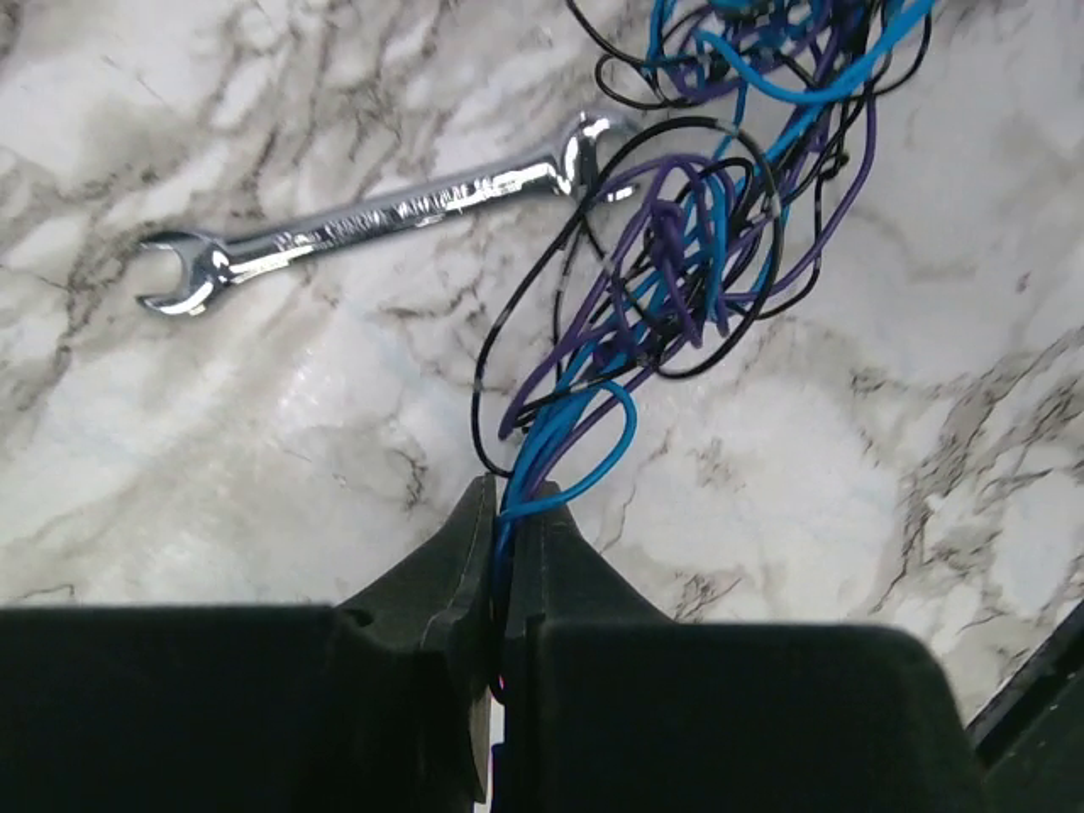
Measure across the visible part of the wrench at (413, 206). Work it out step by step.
Physical span: about 12.3 cm
Edges: (181, 273), (596, 154)
Apparent span = sqrt((596 - 181)^2 + (273 - 154)^2) = 432 px
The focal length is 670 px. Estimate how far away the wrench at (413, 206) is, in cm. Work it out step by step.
Depth = focal length * physical span / apparent span = 670 * 12.3 / 432 = 19.1 cm
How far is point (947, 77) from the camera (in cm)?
22.0
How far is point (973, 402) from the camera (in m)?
0.230
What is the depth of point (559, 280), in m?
0.203
